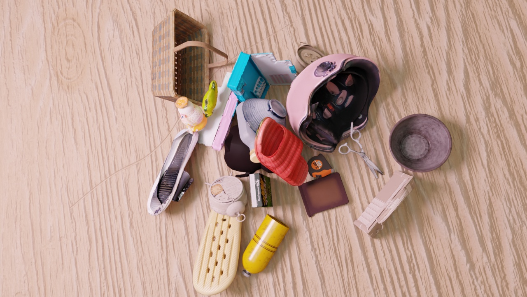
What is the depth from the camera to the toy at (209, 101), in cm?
102.9
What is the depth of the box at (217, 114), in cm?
105.9
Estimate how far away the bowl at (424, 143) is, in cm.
95.1
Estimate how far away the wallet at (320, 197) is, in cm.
100.7
